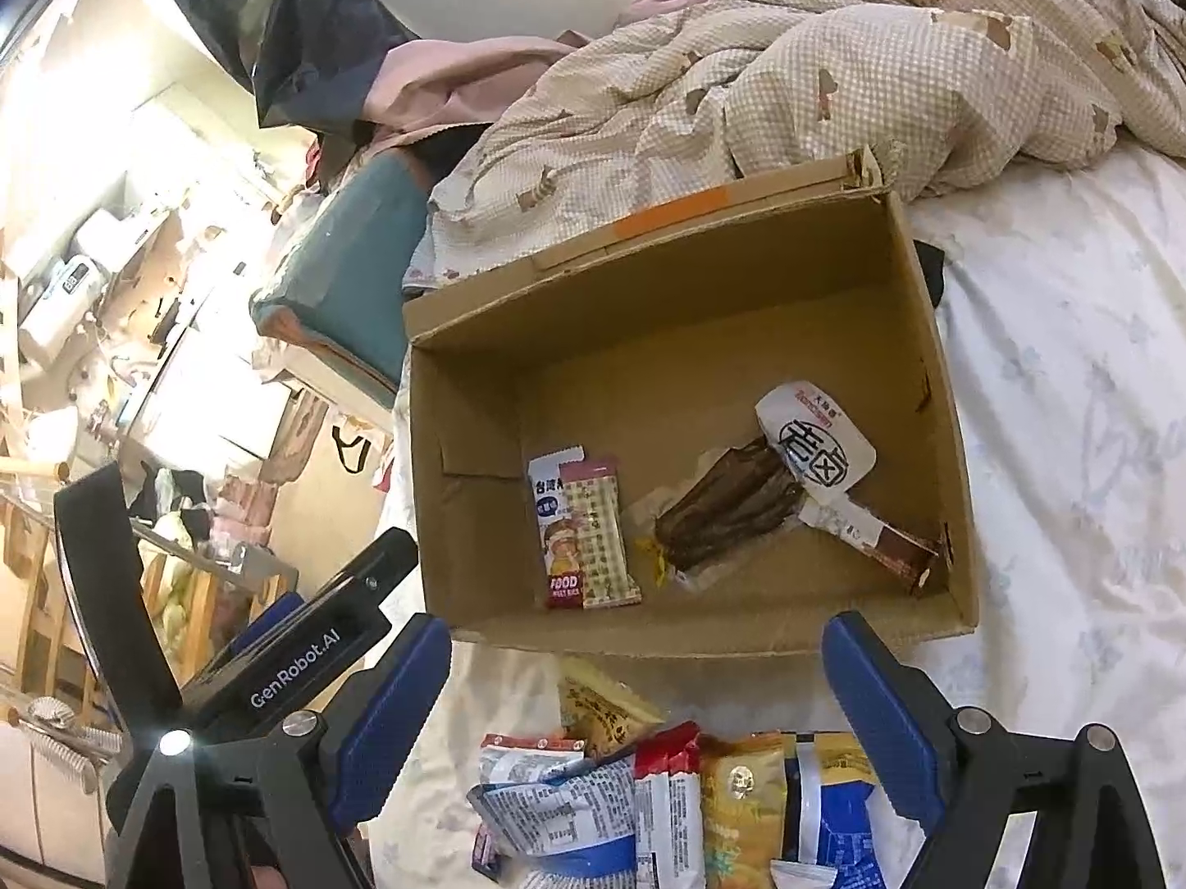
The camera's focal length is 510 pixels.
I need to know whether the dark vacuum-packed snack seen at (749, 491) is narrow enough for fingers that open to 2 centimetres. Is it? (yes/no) no
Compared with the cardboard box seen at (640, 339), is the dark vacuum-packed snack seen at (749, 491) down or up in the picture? down
